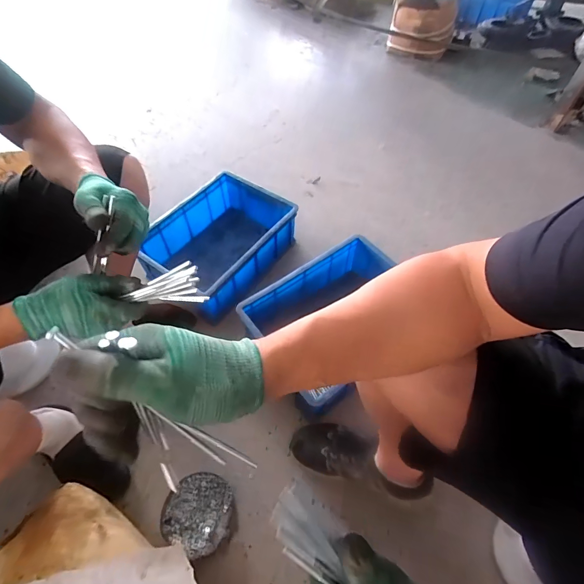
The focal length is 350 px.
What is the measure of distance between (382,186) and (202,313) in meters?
0.78

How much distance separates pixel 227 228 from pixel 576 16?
230.7 cm

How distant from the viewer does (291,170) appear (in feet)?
4.54

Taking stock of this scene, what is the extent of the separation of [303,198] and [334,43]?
5.149ft

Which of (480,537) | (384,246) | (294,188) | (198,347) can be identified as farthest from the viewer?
(294,188)

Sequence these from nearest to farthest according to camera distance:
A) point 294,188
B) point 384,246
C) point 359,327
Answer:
1. point 359,327
2. point 384,246
3. point 294,188

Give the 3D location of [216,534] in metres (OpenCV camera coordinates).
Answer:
(-0.144, 0.461, 0.659)

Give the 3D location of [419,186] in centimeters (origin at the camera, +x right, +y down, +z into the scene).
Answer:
(45.6, -37.8, 124.2)

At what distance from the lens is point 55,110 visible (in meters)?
0.58

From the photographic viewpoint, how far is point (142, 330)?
23.8 cm

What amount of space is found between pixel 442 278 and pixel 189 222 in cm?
92.7

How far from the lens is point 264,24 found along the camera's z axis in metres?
2.33

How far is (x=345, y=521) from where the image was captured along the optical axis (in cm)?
70.8

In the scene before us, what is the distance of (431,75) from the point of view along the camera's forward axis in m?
1.92

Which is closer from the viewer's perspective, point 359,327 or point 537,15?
point 359,327

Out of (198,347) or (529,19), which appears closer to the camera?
(198,347)

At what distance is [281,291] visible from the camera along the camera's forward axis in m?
0.88

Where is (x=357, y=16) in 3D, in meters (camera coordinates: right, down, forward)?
(0.398, -1.682, 2.122)

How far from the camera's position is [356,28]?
2.10 metres

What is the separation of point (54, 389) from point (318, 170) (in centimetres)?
111.5

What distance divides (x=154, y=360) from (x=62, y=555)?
585mm

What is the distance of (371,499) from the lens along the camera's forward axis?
2.406ft
